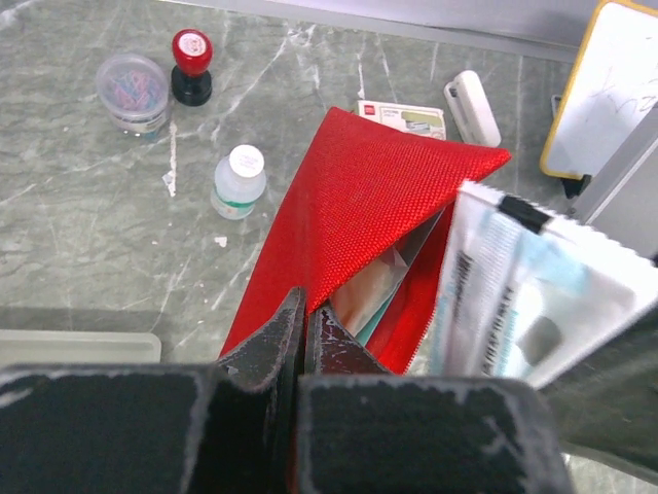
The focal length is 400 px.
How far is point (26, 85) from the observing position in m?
0.38

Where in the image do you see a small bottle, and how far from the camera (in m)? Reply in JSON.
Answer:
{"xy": [239, 182], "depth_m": 0.339}

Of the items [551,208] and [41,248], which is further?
[551,208]

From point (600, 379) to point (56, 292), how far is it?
40.4cm

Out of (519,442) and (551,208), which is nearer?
(519,442)

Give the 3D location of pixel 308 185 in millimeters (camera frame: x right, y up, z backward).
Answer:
(-8, 26, -166)

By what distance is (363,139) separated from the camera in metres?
0.17

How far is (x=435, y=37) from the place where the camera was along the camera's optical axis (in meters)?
0.55

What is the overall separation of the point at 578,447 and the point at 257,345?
8.2cm

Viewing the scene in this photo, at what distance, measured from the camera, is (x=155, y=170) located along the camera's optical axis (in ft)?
1.32

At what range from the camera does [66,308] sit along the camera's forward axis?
0.35 m

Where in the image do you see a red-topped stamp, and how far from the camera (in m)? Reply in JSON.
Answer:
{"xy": [190, 65], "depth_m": 0.365}

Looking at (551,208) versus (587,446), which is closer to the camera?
(587,446)

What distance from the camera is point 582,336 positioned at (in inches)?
3.73

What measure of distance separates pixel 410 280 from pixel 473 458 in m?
0.17

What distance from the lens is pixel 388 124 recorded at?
0.47 metres

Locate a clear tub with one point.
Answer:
(132,91)

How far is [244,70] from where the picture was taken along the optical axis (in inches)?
17.79

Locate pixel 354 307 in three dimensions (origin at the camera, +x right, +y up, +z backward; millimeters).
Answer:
(12, -26, -182)

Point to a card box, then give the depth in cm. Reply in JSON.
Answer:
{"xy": [404, 115], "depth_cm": 46.7}

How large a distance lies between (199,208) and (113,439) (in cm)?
39.7

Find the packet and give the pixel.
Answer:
[529,298]

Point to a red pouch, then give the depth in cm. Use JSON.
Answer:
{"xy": [354, 202], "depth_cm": 14.2}
